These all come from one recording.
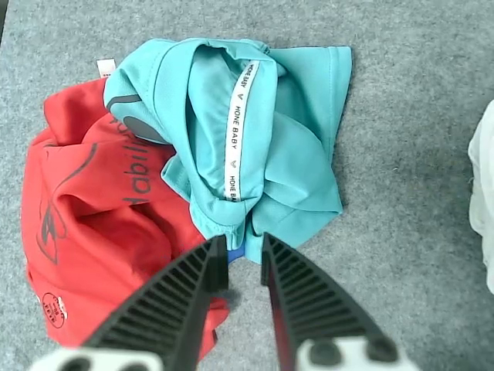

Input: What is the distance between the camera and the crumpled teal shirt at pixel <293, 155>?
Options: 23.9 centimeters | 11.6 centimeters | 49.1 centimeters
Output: 23.9 centimeters
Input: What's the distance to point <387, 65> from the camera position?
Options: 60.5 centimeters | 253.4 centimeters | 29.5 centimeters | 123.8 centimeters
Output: 29.5 centimeters
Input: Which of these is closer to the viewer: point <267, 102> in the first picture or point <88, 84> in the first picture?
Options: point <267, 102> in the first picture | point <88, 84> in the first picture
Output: point <267, 102> in the first picture
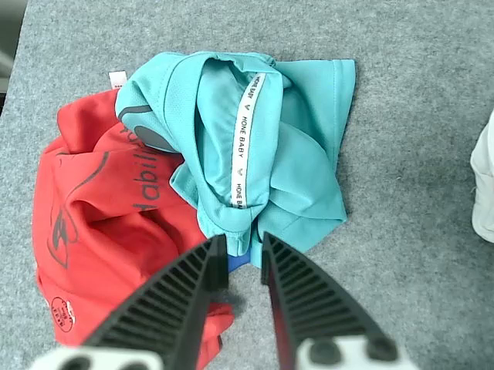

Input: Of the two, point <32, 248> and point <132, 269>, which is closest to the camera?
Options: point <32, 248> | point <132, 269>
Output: point <132, 269>
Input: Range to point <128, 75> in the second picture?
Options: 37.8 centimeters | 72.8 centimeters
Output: 37.8 centimeters
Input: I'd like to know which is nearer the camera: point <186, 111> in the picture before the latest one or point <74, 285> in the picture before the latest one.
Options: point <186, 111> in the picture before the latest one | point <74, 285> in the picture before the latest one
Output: point <186, 111> in the picture before the latest one
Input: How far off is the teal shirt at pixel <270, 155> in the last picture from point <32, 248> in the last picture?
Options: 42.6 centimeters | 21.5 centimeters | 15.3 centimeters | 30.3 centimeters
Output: 30.3 centimeters
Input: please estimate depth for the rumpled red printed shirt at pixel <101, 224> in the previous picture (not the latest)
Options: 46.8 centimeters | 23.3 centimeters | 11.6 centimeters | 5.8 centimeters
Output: 23.3 centimeters
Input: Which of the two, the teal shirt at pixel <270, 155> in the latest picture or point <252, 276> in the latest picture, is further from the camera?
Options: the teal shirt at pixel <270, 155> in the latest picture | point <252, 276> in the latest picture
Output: point <252, 276> in the latest picture
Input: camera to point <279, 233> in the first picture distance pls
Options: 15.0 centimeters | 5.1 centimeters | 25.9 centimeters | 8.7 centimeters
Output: 25.9 centimeters
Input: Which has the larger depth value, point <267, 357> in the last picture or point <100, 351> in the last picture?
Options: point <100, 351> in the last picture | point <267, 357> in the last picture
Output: point <267, 357> in the last picture
